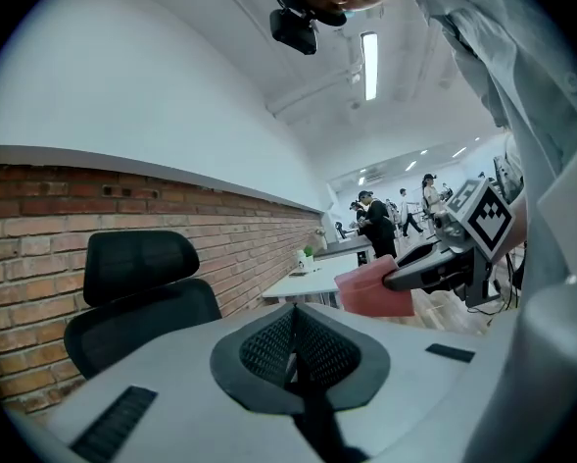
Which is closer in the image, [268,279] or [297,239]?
[268,279]

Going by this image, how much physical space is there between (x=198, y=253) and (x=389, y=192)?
17.539 ft

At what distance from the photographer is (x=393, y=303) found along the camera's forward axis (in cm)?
17.6

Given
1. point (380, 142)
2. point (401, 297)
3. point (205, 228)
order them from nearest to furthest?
point (401, 297) < point (205, 228) < point (380, 142)

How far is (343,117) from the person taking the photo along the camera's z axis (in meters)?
2.933

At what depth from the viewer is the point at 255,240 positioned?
1.165 metres

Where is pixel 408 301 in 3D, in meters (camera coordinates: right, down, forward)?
(0.170, 0.100, 0.161)

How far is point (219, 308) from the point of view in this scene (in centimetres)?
67.6

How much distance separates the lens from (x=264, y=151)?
1.483 metres

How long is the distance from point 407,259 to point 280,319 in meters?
0.227

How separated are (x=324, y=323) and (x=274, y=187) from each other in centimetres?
142.5

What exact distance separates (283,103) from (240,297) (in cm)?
301.4

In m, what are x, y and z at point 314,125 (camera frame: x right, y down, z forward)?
(0.627, -2.562, 3.044)

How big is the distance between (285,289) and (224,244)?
0.525 m

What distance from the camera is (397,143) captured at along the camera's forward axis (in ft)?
8.965

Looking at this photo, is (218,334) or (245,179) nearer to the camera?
(218,334)

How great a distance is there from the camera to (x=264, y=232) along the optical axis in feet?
4.332

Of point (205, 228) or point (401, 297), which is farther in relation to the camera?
point (205, 228)

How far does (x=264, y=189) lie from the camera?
3.998 ft

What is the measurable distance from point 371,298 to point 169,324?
601 millimetres

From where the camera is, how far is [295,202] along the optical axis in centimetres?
182.8

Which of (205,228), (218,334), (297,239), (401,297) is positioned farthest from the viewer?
(297,239)

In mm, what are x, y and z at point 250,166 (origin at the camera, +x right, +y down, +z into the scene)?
(-310, -527, 1113)
